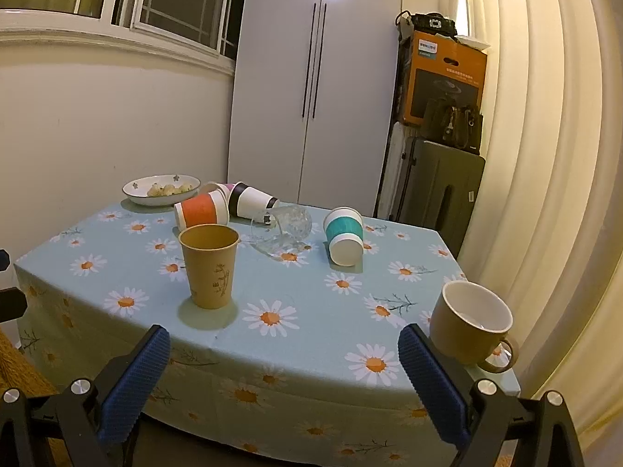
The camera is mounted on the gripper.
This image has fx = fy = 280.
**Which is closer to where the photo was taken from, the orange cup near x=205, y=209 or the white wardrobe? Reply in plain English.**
Going with the orange cup.

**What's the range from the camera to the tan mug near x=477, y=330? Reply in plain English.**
About 22.9 centimeters.

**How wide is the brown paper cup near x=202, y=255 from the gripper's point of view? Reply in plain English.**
Around 5.6 centimeters across.

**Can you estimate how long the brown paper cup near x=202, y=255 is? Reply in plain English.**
Looks like 10.2 centimeters.

